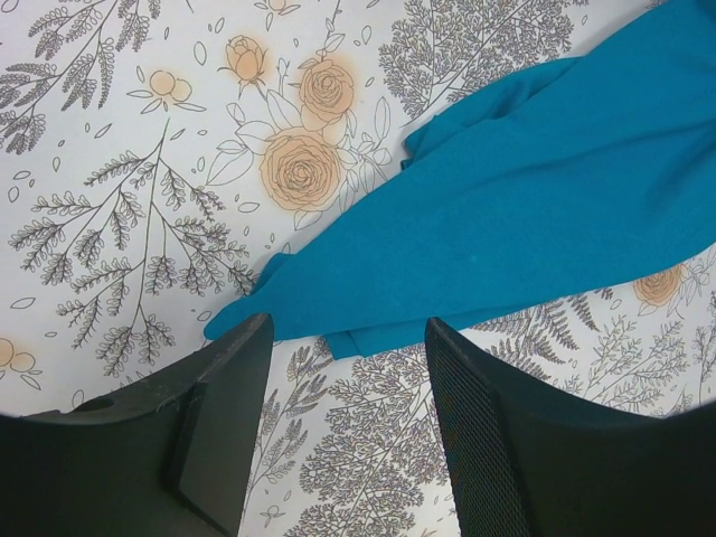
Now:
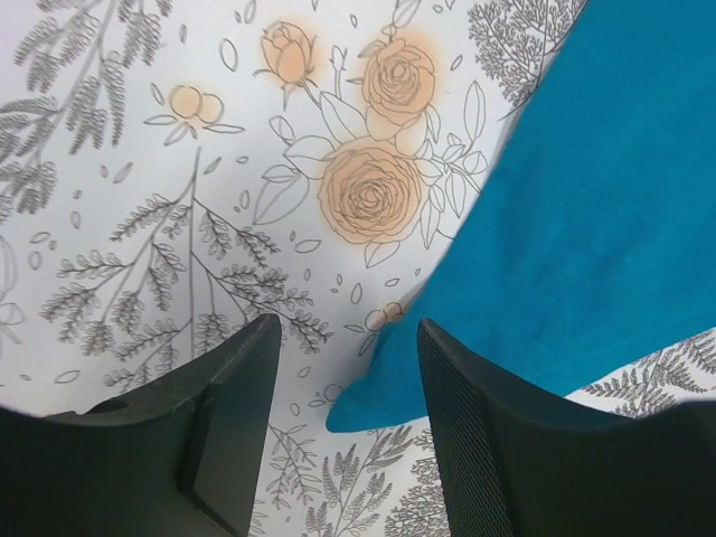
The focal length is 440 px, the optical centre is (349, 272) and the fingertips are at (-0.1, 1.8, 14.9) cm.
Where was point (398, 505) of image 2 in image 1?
[313, 453]
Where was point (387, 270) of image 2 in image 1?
[311, 233]
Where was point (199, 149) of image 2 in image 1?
[169, 120]
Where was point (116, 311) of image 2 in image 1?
[79, 246]
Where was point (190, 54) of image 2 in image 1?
[170, 48]
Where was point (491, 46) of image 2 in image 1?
[395, 74]
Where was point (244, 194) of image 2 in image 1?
[201, 159]
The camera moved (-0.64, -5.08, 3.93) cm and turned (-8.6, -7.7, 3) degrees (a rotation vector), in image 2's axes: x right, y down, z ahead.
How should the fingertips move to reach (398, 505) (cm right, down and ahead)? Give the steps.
Same point in image 1: (313, 453)
Lens distortion: small
With the camera's turn undone = (313, 453) rotated by (8.6, 7.7, -3) degrees = (380, 380)
Parallax in y = 380 - 505 = -125 px
Pixels from centre = 380 - 272 = 108 px
Depth = (focal length · move down - pixels from centre · move ahead) / parallax = (440 · (-5.08) - 108 · 3.93) / (-125) = (-2235.2 - 424.44) / (-125) = -2659.64 / (-125) = 21.3 cm
Right of the camera = (x - centre x) · depth / focal length = (398 - 349) · 21.3 / 440 = 2.4 cm
Down from the camera = (y - centre y) · depth / focal length = (505 - 272) · 21.3 / 440 = 11.3 cm
Offset = (right, down, depth) - fingertips = (2.4, 11.3, 21.3) - (-0.1, 1.8, 14.9) = (2.5, 9.5, 6.4) cm
Between the fingers? no
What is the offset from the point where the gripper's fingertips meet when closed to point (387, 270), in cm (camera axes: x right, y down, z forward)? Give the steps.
Same point in image 1: (311, 233)
Lens distortion: small
With the camera's turn undone = (311, 233) rotated by (8.6, 7.7, -3) degrees = (366, 166)
Parallax in y = 166 - 270 = -104 px
Pixels from centre = 166 - 272 = -106 px
Depth = (focal length · move down - pixels from centre · move ahead) / parallax = (440 · (-5.08) - (-106) · 3.93) / (-104) = (-2235.2 - (-416.58)) / (-104) = -1818.62 / (-104) = 17.5 cm
Right of the camera = (x - centre x) · depth / focal length = (387 - 349) · 17.5 / 440 = 1.5 cm
Down from the camera = (y - centre y) · depth / focal length = (270 - 272) · 17.5 / 440 = -0.1 cm
Offset = (right, down, depth) - fingertips = (1.5, -0.1, 17.5) - (-0.1, 1.8, 14.9) = (1.6, -1.9, 2.6) cm
Between the fingers? no
